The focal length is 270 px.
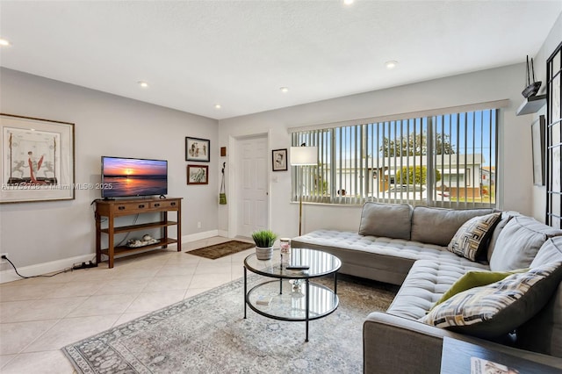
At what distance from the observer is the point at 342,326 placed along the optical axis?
210cm

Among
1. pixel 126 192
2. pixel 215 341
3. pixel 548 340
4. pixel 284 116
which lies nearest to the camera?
pixel 548 340

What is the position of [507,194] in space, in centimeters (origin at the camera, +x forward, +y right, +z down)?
(290, 243, 8)

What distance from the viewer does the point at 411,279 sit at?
6.36 feet

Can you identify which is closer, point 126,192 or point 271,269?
point 271,269

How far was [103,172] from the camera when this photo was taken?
3.60 m

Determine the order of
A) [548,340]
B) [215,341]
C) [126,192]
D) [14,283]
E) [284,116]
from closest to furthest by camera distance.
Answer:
[548,340], [215,341], [14,283], [126,192], [284,116]

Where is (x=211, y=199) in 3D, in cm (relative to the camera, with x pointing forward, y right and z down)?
(540, -140, 25)

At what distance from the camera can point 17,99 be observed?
3.07 metres

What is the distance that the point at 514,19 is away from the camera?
207 cm

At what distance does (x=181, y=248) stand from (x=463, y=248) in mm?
3874

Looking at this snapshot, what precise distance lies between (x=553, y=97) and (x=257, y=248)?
102 inches

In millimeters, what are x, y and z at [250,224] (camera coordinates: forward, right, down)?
(5262, -591, 728)

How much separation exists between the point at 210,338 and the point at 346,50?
2.70 m

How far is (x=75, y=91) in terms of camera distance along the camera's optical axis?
11.5ft

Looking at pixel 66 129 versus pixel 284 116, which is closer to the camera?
pixel 66 129

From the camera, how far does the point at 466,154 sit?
3.13m

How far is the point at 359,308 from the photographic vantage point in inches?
94.3

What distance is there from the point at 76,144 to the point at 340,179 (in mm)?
3645

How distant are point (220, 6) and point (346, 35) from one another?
41.3 inches

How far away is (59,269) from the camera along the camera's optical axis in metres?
3.40

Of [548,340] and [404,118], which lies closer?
[548,340]

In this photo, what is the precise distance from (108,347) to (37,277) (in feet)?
6.99
